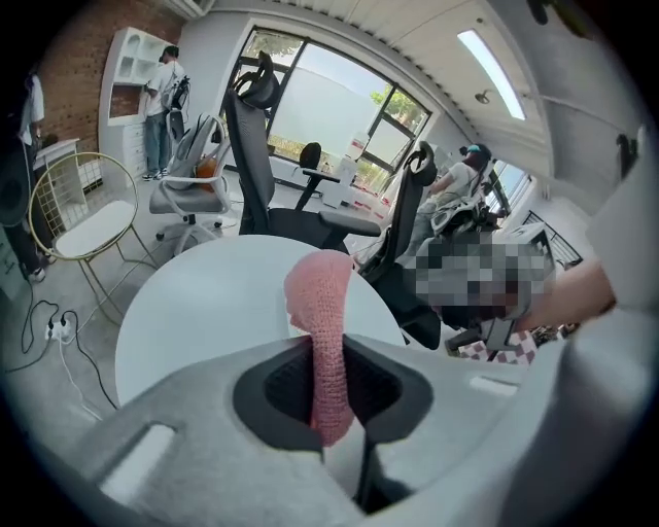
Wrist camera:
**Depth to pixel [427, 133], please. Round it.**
Approximately 7 feet.

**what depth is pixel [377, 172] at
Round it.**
Approximately 9 feet.

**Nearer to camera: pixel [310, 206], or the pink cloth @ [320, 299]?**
The pink cloth @ [320, 299].

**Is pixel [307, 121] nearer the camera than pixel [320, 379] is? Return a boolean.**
False

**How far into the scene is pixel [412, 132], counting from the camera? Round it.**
Approximately 8 feet.

